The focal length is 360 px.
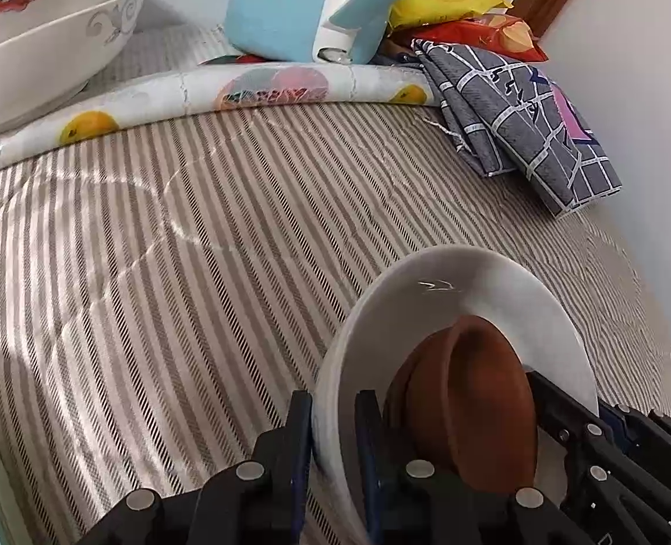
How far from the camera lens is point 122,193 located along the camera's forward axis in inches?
6.46

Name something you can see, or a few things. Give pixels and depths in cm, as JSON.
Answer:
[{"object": "white bowl", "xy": [484, 290], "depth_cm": 13.8}]

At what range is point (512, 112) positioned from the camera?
0.24 m

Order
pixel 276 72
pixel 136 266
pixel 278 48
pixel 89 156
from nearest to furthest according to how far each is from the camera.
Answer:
1. pixel 136 266
2. pixel 89 156
3. pixel 276 72
4. pixel 278 48

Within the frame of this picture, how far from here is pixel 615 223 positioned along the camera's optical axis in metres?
0.37

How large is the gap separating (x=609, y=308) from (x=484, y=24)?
0.33 metres

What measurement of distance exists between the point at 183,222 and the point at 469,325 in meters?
0.14

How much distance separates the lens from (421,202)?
0.757 ft

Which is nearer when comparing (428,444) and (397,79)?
(428,444)

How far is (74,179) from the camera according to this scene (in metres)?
0.16

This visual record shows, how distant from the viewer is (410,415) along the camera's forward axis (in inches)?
4.03

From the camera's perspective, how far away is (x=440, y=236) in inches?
8.59

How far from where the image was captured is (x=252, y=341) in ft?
0.48

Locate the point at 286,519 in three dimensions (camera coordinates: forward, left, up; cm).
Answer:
(6.1, 1.0, -5.1)

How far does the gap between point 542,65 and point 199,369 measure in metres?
0.69

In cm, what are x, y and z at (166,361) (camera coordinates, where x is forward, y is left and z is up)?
(13.1, 6.9, -3.5)

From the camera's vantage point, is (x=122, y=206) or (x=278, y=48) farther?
(x=278, y=48)

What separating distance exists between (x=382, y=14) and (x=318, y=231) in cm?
21.5
